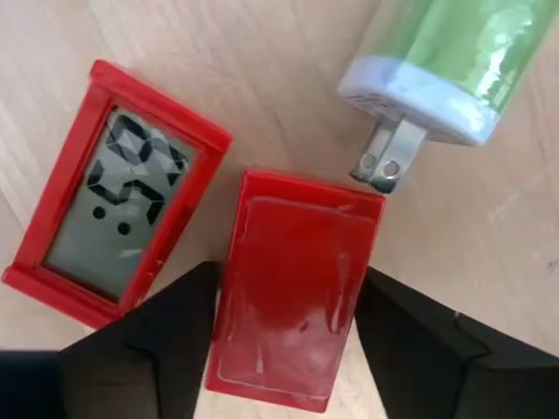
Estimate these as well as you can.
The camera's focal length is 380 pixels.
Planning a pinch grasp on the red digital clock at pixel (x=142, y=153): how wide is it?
It's about 3.5 cm across.
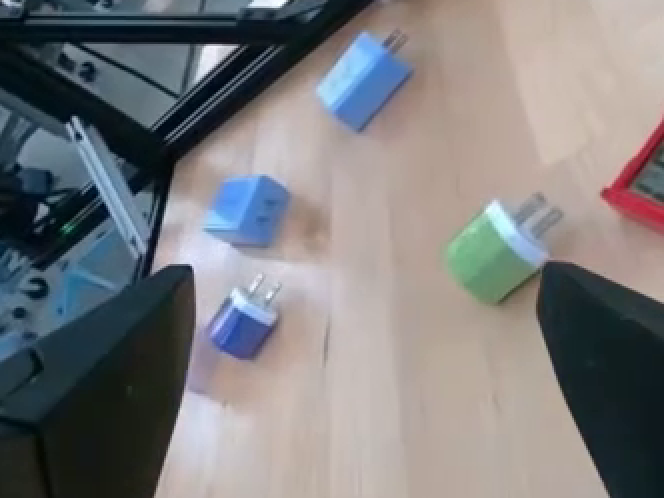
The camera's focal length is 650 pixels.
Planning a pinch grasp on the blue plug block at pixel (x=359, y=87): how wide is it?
It's about 4.3 cm across.
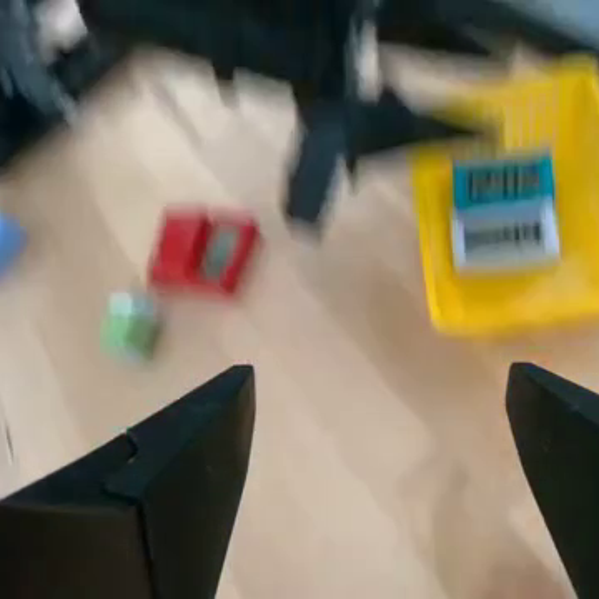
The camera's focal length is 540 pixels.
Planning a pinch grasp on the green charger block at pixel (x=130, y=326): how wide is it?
It's about 3.5 cm across.
